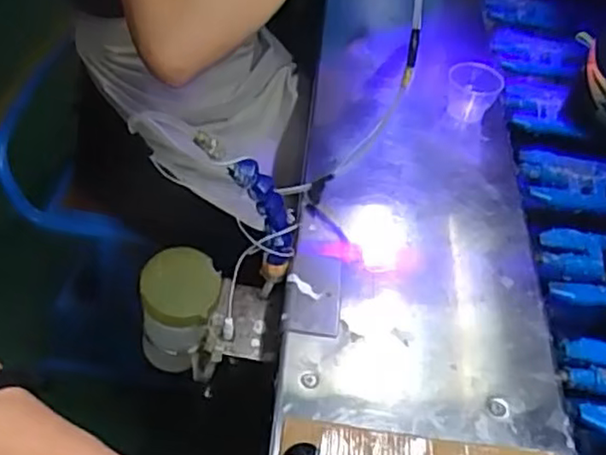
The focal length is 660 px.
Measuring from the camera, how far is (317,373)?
55.9cm

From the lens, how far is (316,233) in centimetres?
67.6

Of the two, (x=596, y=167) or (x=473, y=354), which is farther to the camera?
(x=596, y=167)

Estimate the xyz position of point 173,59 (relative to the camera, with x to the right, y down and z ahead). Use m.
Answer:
(-0.116, -0.150, 0.576)

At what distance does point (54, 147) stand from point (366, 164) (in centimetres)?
69.5

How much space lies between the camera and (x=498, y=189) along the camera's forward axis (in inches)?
29.41

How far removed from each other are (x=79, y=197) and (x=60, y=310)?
208 mm

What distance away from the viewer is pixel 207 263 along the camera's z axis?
0.613 metres

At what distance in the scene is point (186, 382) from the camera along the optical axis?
112.1cm

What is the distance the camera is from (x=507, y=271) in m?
0.662

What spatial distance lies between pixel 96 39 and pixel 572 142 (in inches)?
25.14

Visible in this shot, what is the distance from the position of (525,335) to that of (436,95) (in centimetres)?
73.7

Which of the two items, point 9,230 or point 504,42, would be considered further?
point 9,230

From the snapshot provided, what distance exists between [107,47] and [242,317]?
1.349 ft

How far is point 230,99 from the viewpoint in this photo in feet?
2.985

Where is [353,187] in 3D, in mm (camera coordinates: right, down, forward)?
(54, -44, 714)

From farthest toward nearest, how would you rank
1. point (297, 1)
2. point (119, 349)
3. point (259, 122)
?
1. point (297, 1)
2. point (119, 349)
3. point (259, 122)

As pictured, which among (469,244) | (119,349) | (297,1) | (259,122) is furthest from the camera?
(297,1)

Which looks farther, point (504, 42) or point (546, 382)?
point (504, 42)

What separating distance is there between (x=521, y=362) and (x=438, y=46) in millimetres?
796

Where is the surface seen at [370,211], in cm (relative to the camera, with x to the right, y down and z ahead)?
(7.0, -1.8, 70.3)

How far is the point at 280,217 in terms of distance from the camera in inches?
23.03

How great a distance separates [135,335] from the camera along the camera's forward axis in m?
1.128
